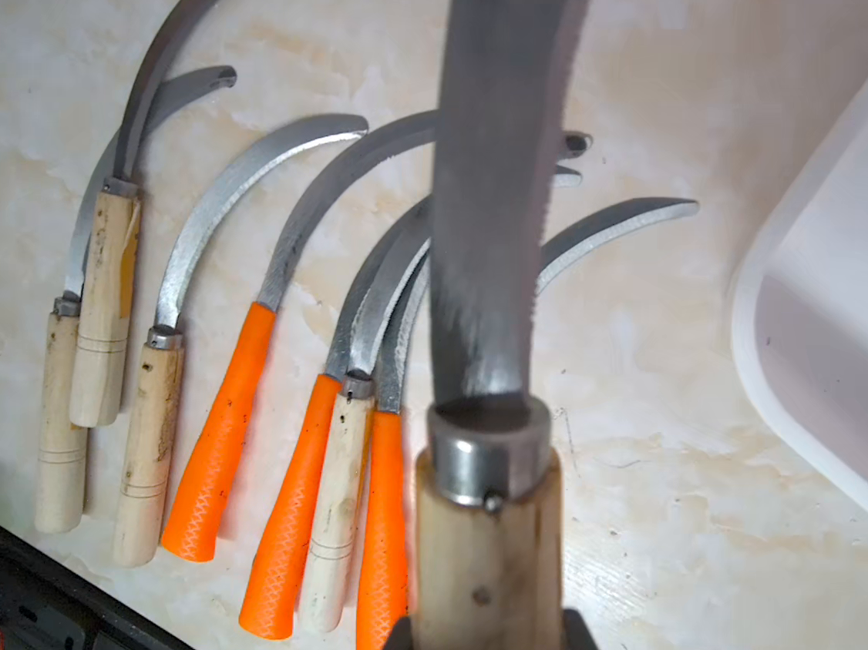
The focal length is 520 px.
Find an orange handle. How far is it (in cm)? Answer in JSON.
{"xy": [265, 619], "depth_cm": 29.4}
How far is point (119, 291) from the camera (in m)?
0.297
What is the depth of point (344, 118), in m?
0.275
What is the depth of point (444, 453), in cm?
6.8
